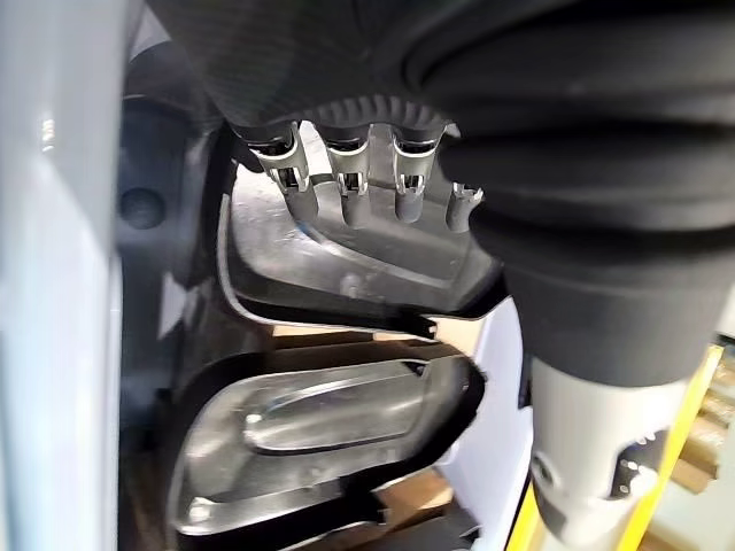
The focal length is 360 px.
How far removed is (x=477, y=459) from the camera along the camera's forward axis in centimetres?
45.2

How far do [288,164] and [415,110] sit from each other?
67mm

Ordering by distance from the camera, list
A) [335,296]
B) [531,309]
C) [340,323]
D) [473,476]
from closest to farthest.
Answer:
[531,309]
[340,323]
[335,296]
[473,476]

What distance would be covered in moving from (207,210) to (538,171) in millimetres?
175

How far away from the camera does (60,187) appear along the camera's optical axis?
3.47 inches

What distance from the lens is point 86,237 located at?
0.308 feet

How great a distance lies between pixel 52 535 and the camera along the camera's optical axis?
0.358ft

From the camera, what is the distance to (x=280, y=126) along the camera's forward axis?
11.2 centimetres

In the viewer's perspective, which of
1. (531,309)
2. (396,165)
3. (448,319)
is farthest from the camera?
(448,319)

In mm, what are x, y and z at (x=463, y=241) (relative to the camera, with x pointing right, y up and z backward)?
(83, 51, -337)

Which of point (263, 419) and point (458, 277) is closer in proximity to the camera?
point (263, 419)

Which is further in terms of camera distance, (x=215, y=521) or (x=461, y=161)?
(x=215, y=521)

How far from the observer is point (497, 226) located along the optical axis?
63 millimetres

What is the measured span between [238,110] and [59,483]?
118 mm

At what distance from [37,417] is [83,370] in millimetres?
17

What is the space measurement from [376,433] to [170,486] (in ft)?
0.57

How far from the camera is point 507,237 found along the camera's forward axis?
0.200 feet

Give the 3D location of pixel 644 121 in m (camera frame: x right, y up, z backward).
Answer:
(0.032, 0.021, -0.042)

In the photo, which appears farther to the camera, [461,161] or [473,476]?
[473,476]

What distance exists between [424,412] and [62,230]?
13.02 inches

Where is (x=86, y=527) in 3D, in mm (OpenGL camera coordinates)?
(-91, -74, -113)

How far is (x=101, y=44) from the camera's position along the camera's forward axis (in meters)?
0.09

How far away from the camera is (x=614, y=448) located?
6.2 centimetres
